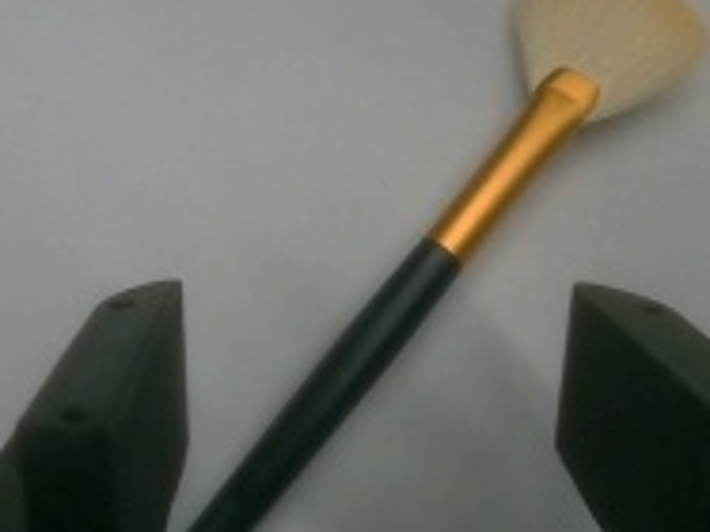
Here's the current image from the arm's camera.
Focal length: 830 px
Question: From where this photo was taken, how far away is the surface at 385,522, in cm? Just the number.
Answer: 11.7

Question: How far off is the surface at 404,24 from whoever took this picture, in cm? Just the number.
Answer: 13.7

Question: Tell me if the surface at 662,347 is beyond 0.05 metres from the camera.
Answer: yes

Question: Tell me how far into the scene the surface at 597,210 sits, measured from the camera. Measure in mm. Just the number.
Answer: 129

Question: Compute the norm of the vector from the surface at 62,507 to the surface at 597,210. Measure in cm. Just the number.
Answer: 9.3

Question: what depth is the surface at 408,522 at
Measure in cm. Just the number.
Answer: 11.7

